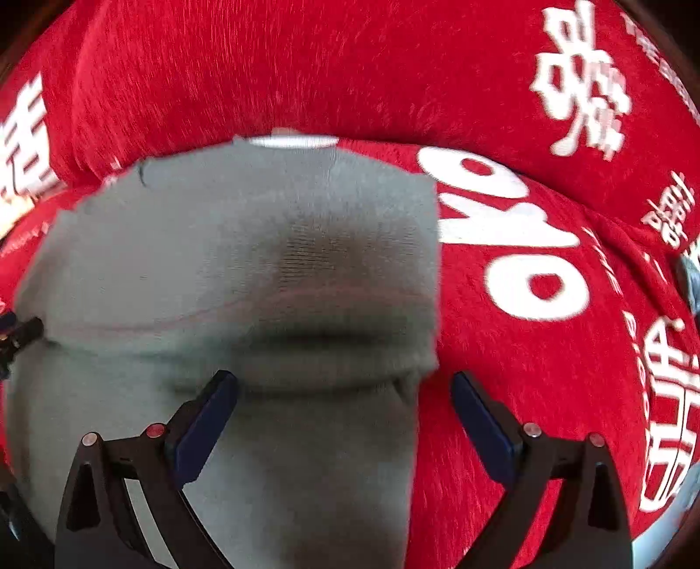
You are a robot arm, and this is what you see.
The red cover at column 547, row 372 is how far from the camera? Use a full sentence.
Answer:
The camera is separated from the red cover at column 547, row 372 by 125 mm.
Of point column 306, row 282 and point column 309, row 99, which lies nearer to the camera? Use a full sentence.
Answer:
Of point column 306, row 282 and point column 309, row 99, the one in front from the camera's view is point column 306, row 282.
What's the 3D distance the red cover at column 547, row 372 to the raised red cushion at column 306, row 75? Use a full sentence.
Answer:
Between the red cover at column 547, row 372 and the raised red cushion at column 306, row 75, the distance is 276 mm.
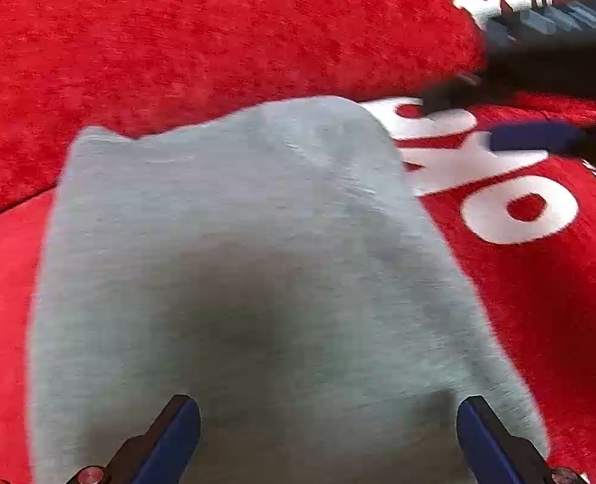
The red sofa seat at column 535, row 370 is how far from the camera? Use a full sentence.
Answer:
The camera is separated from the red sofa seat at column 535, row 370 by 151 mm.
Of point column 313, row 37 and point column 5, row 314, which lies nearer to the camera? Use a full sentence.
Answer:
Of point column 313, row 37 and point column 5, row 314, the one in front from the camera's view is point column 5, row 314.
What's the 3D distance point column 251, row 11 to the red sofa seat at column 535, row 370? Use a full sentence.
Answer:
Between point column 251, row 11 and the red sofa seat at column 535, row 370, the distance is 289 mm.
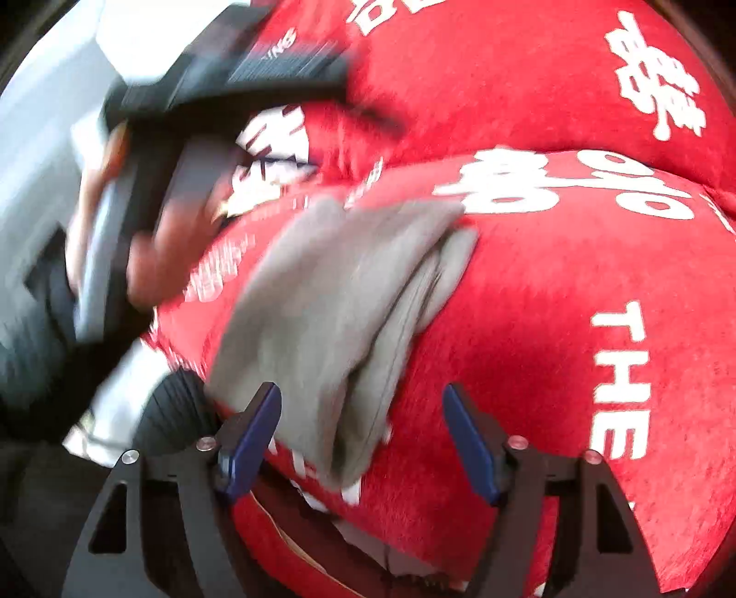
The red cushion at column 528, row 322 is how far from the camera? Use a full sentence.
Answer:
The camera is separated from the red cushion at column 528, row 322 by 172 mm.
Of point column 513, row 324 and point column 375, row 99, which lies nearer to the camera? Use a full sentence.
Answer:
Of point column 513, row 324 and point column 375, row 99, the one in front from the camera's view is point column 513, row 324.
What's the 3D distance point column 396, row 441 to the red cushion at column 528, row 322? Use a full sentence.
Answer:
Between point column 396, row 441 and the red cushion at column 528, row 322, the distance is 122 mm.
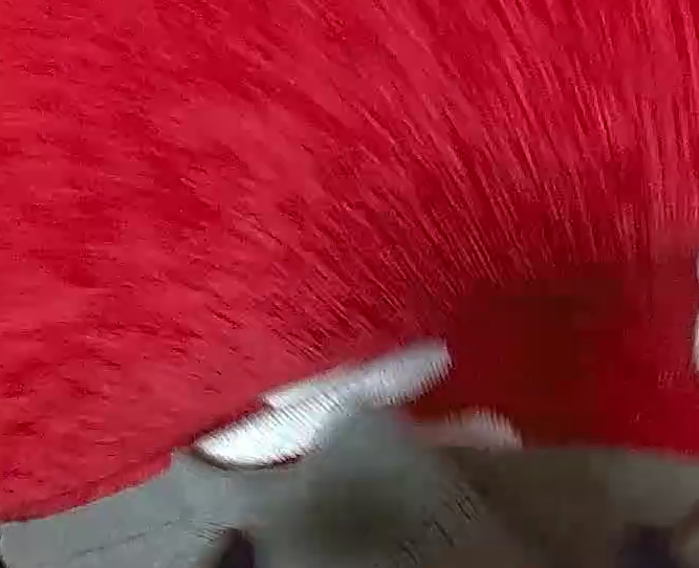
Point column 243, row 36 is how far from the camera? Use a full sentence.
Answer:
The camera is separated from point column 243, row 36 by 124 mm.
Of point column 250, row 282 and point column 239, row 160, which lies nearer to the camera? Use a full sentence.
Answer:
Of point column 250, row 282 and point column 239, row 160, the one in front from the camera's view is point column 239, row 160.
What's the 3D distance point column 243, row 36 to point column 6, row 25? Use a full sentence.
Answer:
Between point column 243, row 36 and point column 6, row 25, the distance is 55 mm.
